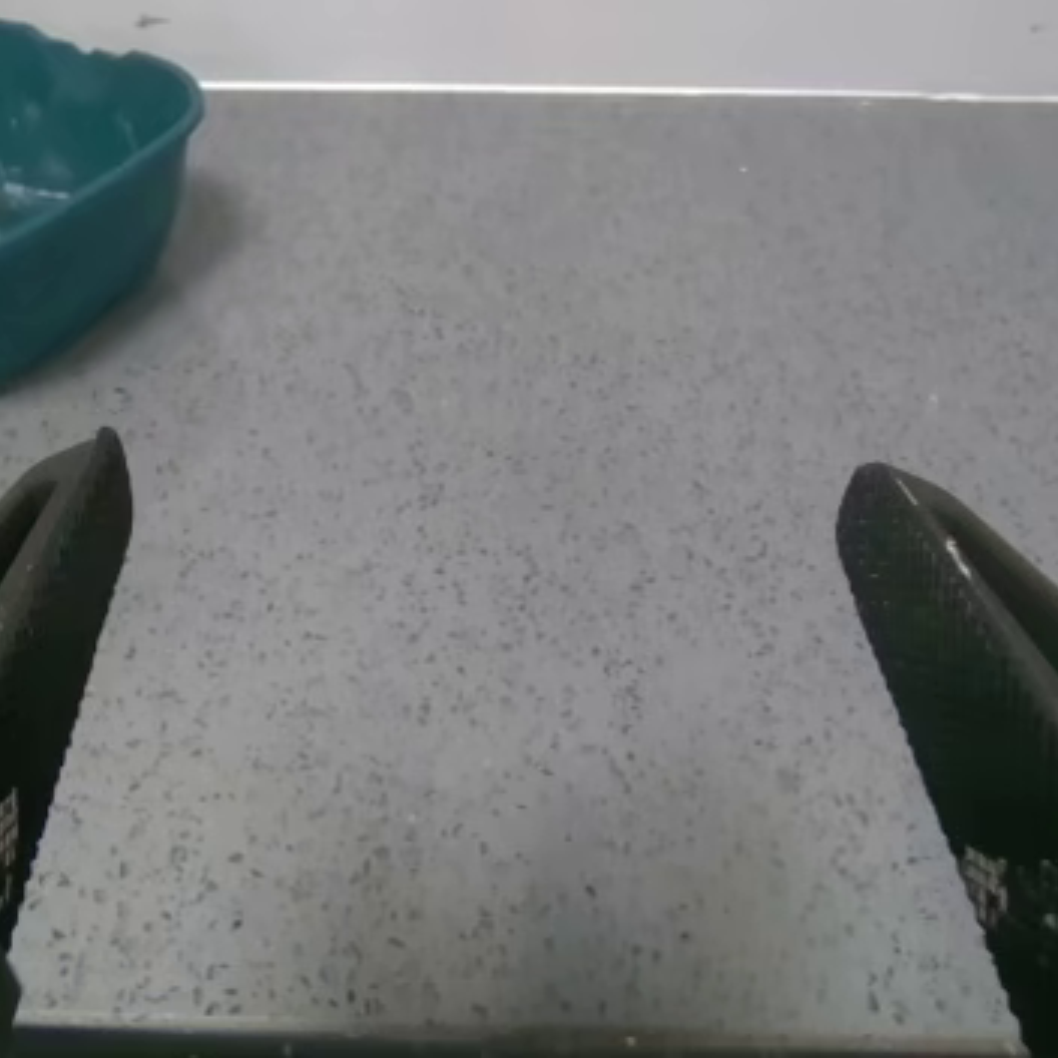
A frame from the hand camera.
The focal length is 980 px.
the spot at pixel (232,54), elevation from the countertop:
2.3cm
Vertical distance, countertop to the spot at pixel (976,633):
17.4cm
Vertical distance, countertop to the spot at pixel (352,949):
0.0cm
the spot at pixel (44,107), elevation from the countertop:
4.9cm
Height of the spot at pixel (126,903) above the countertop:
0.0cm
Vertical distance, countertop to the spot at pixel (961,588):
17.4cm
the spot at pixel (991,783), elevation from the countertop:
16.7cm
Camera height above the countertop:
24.8cm
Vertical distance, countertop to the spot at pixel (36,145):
3.1cm
